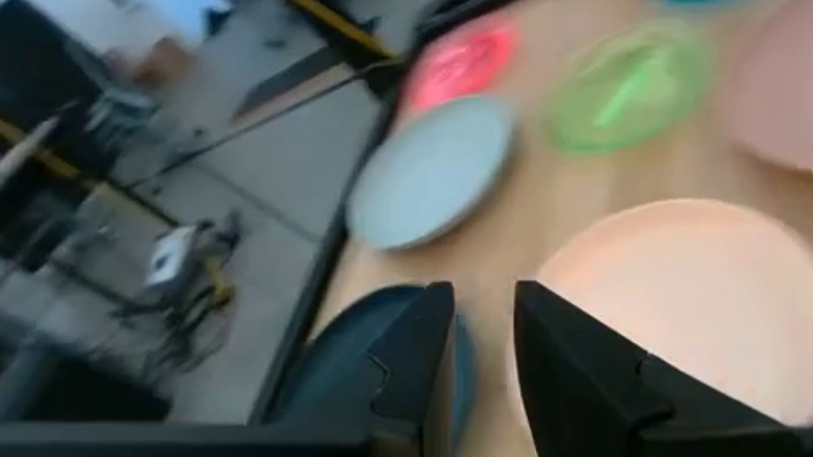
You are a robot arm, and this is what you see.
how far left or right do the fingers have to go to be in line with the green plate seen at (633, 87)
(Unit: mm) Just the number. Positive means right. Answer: +172
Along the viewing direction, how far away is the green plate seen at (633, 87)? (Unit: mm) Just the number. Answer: 499
